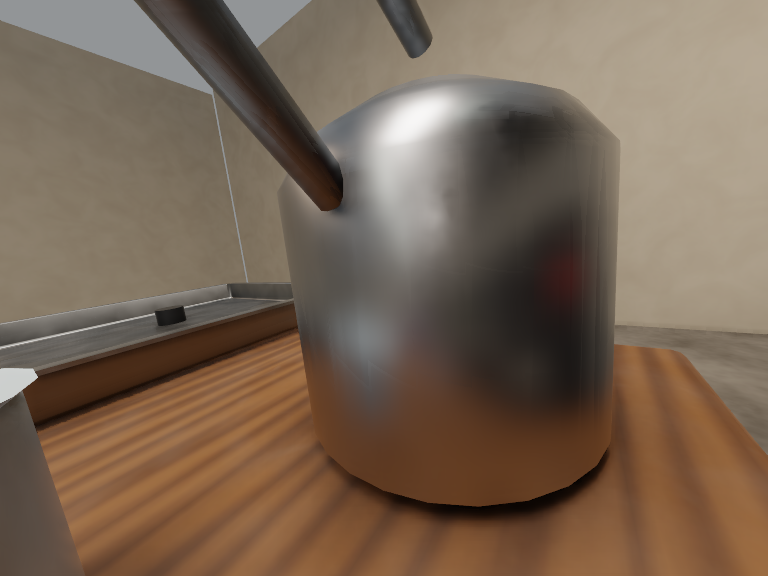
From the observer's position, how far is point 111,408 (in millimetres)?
227

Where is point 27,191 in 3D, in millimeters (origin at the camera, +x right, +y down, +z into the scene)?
(-4719, -1277, 3664)

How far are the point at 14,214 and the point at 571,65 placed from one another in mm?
6575

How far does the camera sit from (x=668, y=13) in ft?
6.655

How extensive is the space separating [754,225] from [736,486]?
3195 millimetres

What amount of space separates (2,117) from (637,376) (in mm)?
6393

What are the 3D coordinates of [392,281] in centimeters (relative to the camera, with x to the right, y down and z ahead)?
(0.3, -0.2, 9.6)

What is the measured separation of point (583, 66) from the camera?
233.8cm

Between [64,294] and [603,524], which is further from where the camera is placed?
[64,294]

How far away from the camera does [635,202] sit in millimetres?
2319

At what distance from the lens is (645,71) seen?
214.7cm

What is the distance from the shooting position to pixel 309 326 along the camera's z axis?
12.7cm

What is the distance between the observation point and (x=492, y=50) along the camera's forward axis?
267.8 cm

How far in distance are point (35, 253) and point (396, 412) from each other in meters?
5.945

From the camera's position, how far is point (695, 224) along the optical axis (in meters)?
2.153

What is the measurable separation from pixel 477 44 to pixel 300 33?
2.692 m

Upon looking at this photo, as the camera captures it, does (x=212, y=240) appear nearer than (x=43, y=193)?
No

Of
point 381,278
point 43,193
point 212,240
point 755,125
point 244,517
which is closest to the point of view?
point 381,278

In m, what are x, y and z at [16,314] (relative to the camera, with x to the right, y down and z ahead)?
(-4.778, 0.345, 3.598)

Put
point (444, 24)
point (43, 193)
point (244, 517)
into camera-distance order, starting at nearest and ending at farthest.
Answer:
1. point (244, 517)
2. point (444, 24)
3. point (43, 193)

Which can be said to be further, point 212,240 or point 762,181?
point 212,240

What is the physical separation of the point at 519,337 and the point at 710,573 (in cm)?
9.1

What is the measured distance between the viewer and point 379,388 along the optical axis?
106 mm
